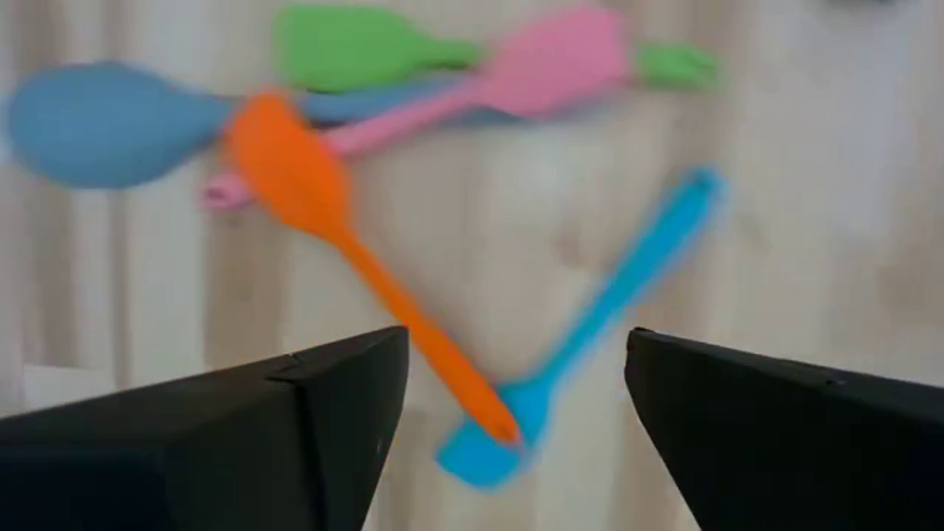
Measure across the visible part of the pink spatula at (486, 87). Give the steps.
Physical size ≈ 14.4 cm
Edges: (332, 147), (624, 35)
Size in the image = √((624 - 332)² + (147 - 35)²) = 313 px
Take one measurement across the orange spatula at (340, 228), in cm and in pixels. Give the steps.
Physical size ≈ 21.4 cm
Edges: (241, 111), (520, 441)
Size in the image = √((520 - 241)² + (441 - 111)²) = 432 px
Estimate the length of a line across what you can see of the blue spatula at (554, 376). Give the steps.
Physical size ≈ 20.6 cm
Edges: (462, 478), (722, 192)
Size in the image = √((722 - 462)² + (478 - 192)²) = 387 px
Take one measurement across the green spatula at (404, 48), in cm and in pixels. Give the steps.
Physical size ≈ 9.6 cm
Edges: (276, 48), (480, 48)
Size in the image = 480 - 276 = 204 px
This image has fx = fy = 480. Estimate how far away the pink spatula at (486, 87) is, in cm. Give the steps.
Distance = focal length · physical size / size in the image = 480 · 14.4 / 313 = 22.1 cm
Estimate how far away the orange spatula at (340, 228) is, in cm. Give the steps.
Distance = focal length · physical size / size in the image = 480 · 21.4 / 432 = 23.8 cm
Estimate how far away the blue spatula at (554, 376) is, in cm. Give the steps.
Distance = focal length · physical size / size in the image = 480 · 20.6 / 387 = 25.6 cm
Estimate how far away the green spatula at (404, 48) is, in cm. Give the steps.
Distance = focal length · physical size / size in the image = 480 · 9.6 / 204 = 22.6 cm
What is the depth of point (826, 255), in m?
0.258
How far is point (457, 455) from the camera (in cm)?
26.1
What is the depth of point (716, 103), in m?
0.242
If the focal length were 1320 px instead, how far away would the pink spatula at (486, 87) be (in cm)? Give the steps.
Distance = focal length · physical size / size in the image = 1320 · 14.4 / 313 = 60.7 cm
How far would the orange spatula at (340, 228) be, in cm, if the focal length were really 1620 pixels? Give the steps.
Distance = focal length · physical size / size in the image = 1620 · 21.4 / 432 = 80.2 cm
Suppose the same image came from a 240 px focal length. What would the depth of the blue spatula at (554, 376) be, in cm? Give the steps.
Distance = focal length · physical size / size in the image = 240 · 20.6 / 387 = 12.8 cm
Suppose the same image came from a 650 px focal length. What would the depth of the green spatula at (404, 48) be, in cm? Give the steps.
Distance = focal length · physical size / size in the image = 650 · 9.6 / 204 = 30.6 cm
